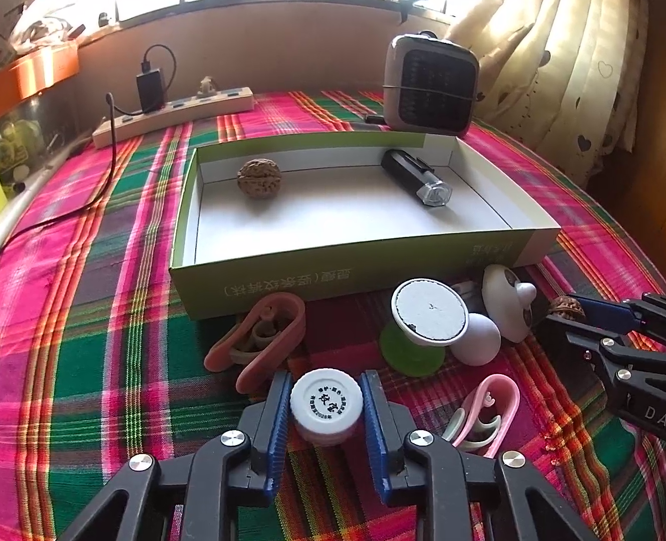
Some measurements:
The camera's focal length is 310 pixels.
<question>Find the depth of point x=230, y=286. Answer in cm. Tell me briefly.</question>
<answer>The camera sees point x=230, y=286 at a depth of 13 cm.</answer>
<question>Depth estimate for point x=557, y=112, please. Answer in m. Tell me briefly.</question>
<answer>Seen from the camera, point x=557, y=112 lies at a depth of 0.56 m.</answer>
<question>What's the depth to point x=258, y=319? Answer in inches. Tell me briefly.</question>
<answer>Point x=258, y=319 has a depth from the camera of 5 in.</answer>
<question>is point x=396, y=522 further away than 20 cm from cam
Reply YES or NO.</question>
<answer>NO</answer>
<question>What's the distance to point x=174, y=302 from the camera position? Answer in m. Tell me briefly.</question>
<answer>The range from the camera to point x=174, y=302 is 0.15 m.</answer>
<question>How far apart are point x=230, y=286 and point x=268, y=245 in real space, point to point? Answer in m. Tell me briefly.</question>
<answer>Between point x=230, y=286 and point x=268, y=245, the distance is 0.06 m.</answer>
